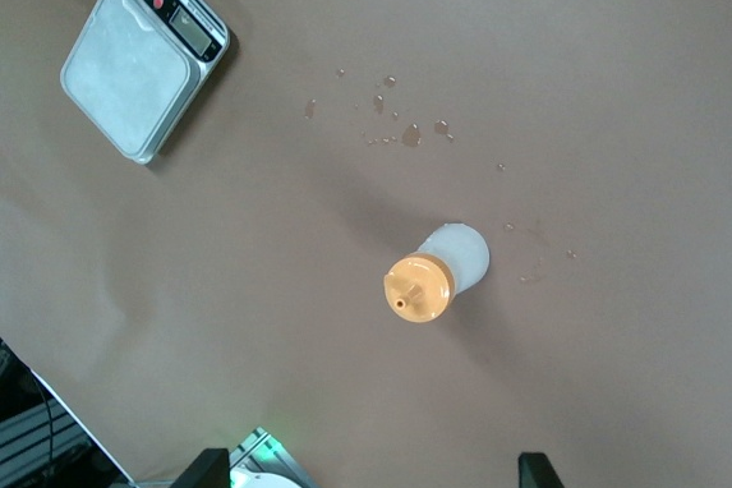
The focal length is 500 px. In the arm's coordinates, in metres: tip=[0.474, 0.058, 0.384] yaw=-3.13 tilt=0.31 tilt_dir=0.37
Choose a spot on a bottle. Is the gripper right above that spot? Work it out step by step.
Bottle: at (450, 261)
Spot straight below the gripper: (501, 260)
Error right in the image ≈ -0.031 m
Error up in the image ≈ 0.019 m
Image right, in the arm's axes = (cos(yaw), sin(yaw)) = (cos(-3.13), sin(-3.13)) = (-1.000, -0.012)
Image up, in the arm's axes = (-sin(yaw), cos(yaw)) = (0.012, -1.000)
Move = error right × image right + error up × image up = -0.031 × (-1.000, -0.012) + 0.019 × (0.012, -1.000) = (0.031, -0.019) m
New position = tip + move = (0.474, 0.058) + (0.031, -0.019) = (0.505, 0.039) m
Length of the move = √(0.031² + (-0.019)²) = 0.036 m
Lined up (within 0.02 m)? 0.036 ≥ 0.02, so no
